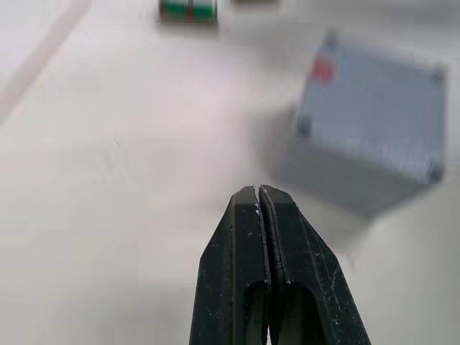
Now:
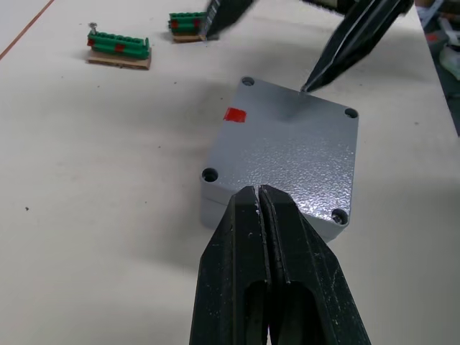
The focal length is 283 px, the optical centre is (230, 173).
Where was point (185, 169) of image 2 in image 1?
[259, 127]
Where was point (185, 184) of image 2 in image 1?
[261, 142]
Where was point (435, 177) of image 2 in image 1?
out of view
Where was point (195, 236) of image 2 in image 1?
hidden
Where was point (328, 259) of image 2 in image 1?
on the gripper
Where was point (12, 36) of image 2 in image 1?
out of view
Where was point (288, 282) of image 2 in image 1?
on the gripper
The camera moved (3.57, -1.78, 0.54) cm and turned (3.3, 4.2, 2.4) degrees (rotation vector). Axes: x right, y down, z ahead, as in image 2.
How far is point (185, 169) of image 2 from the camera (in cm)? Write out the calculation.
Match in image 1: (259, 127)
Lens distortion: small
Without the rotation = (259, 127) rotated by (-3.3, -4.2, -2.4) degrees = (236, 143)
Shift in x = 236 - 185 = 51 px
Pixels from centre = 236 - 230 = 6 px
Depth = (focal length × move right - pixels from centre × move ahead) / shift = (283 × 3.57 - 6 × 0.54) / 51 = (1010.31 - 3.24) / 51 = 1007.07 / 51 = 19.7 cm
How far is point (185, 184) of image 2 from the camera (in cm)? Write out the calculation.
Match in image 1: (261, 142)
Lens distortion: small
Without the rotation = (261, 142) rotated by (-3.3, -4.2, -2.4) degrees = (239, 158)
Shift in x = 239 - 185 = 54 px
Pixels from centre = 239 - 230 = 9 px
Depth = (focal length × move right - pixels from centre × move ahead) / shift = (283 × 3.57 - 9 × 0.54) / 54 = (1010.31 - 4.86) / 54 = 1005.45 / 54 = 18.6 cm
